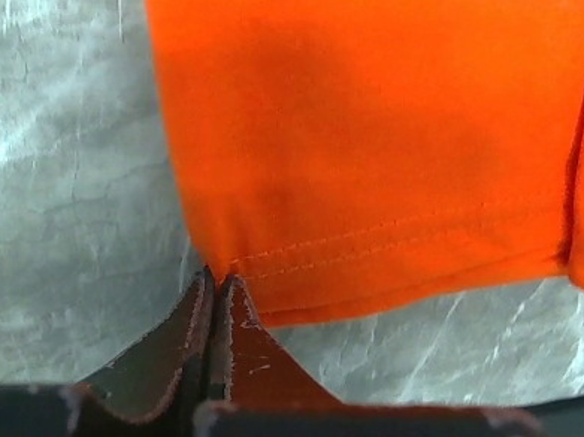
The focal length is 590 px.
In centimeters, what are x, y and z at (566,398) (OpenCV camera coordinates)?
(9.7, 6.4, 21.5)

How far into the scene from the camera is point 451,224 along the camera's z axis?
0.17 m

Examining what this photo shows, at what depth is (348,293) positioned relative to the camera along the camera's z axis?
6.41 inches

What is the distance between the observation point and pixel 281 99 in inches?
5.52

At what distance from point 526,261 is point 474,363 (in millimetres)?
38

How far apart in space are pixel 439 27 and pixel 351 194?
0.05 metres

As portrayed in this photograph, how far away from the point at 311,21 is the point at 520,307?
0.12m

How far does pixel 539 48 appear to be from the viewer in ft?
0.52

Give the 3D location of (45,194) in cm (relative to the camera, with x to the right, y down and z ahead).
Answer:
(-5.7, -0.5, 13.0)

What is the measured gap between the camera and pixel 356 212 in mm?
155

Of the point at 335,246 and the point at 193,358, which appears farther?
the point at 335,246

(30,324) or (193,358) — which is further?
(30,324)

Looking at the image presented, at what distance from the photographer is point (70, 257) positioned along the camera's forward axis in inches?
5.39

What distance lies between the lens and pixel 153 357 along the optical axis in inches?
3.50

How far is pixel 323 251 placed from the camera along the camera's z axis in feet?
0.51

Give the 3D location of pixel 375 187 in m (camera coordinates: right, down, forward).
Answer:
(0.021, -0.008, 0.154)

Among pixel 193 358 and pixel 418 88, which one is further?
pixel 418 88

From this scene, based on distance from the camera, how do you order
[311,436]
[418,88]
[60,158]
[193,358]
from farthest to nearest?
1. [418,88]
2. [60,158]
3. [193,358]
4. [311,436]

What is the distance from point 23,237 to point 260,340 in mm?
68

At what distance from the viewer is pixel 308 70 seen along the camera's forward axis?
14.0 cm

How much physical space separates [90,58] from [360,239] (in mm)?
81

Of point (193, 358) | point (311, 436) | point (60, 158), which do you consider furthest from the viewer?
point (60, 158)

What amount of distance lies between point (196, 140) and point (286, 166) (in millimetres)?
23
